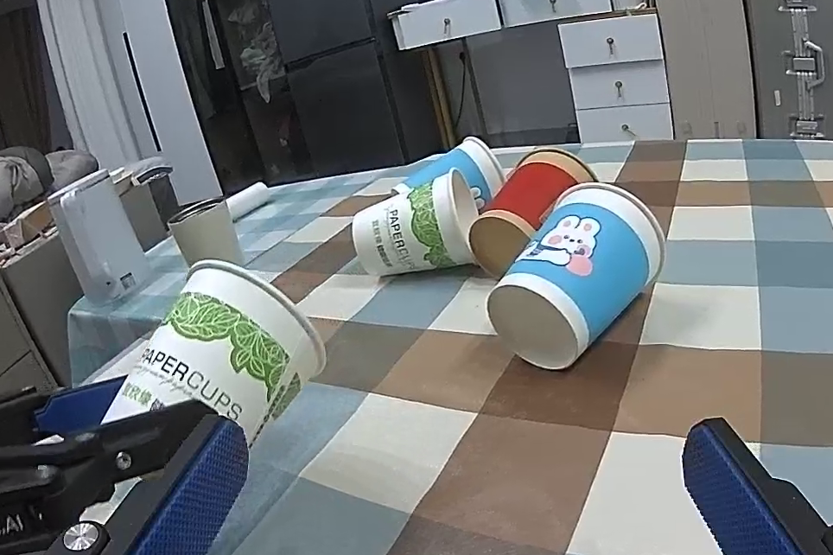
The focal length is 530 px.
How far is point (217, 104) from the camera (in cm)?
332.3
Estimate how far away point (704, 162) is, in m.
0.530
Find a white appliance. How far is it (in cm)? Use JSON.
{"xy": [106, 254], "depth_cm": 83.2}
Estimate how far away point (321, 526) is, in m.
0.211
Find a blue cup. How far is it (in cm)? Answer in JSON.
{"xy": [596, 251], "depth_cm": 26.7}
